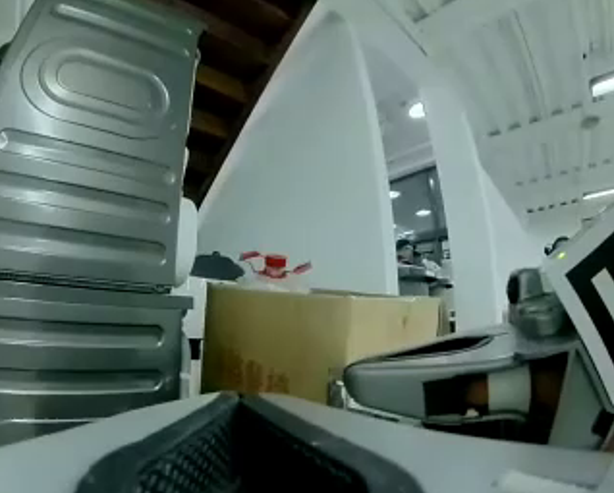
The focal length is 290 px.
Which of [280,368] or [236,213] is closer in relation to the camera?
[280,368]

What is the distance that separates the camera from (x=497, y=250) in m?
1.683

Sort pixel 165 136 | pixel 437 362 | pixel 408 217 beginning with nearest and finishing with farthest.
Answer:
1. pixel 437 362
2. pixel 165 136
3. pixel 408 217

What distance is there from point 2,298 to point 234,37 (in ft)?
5.345

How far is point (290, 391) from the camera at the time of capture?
23.59 inches

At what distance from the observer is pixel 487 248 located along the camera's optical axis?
1.600 metres

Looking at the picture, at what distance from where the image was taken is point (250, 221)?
180.4 cm

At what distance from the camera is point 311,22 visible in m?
1.560

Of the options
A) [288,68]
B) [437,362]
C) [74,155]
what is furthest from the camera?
[288,68]

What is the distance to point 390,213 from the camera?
4.028ft

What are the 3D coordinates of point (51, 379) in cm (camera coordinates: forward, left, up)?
(35.9, 44.0, -24.4)

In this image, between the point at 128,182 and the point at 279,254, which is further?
the point at 279,254

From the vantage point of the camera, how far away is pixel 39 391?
0.340 m

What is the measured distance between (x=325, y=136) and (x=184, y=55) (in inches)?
34.11

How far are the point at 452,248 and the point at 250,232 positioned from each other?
4.033 feet

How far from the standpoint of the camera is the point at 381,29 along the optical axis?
1.480 m

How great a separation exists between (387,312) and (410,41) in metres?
1.686

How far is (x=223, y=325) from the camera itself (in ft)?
2.669

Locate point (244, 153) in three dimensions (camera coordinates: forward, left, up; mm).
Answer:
(1958, 420, 654)

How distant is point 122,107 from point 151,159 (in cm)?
14.1

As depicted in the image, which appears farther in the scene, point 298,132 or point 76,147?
point 298,132

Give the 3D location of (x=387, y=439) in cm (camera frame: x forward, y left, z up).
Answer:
(7.1, -2.3, -5.1)

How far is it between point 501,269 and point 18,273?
213.5 centimetres
